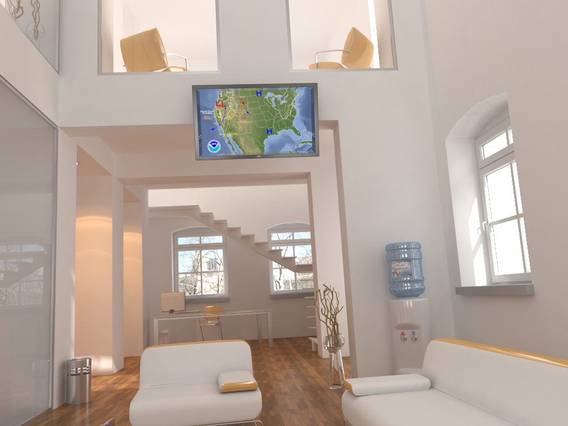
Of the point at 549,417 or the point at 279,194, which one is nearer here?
the point at 549,417

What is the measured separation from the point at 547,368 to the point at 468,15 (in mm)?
3728

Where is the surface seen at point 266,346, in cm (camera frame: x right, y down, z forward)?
(-35, 265, 973)

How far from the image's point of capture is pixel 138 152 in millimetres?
7926

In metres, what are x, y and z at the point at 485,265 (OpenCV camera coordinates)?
(2.15, 0.56, 5.27)

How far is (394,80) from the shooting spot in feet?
19.3

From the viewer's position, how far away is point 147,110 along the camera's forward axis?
5.57m

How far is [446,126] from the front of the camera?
5414 millimetres

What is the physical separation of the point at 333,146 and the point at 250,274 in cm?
464

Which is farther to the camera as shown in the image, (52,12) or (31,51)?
(52,12)

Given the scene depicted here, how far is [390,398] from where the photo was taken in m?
3.02

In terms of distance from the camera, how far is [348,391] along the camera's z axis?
340 cm

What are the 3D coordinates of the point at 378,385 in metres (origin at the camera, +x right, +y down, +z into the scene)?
(0.62, 1.12, 3.20)

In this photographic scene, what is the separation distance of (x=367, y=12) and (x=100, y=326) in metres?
5.72

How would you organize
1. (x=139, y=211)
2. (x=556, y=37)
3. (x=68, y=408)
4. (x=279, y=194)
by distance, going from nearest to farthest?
(x=556, y=37) → (x=68, y=408) → (x=139, y=211) → (x=279, y=194)

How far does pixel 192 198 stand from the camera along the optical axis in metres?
11.9

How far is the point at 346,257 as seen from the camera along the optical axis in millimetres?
5608

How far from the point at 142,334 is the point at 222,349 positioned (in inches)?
231

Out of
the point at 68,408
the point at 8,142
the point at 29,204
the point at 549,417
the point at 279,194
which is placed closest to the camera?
the point at 549,417

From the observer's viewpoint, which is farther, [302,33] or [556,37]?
[302,33]

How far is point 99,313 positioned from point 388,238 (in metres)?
4.48

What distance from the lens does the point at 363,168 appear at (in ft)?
18.6

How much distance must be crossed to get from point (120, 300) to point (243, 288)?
413 centimetres
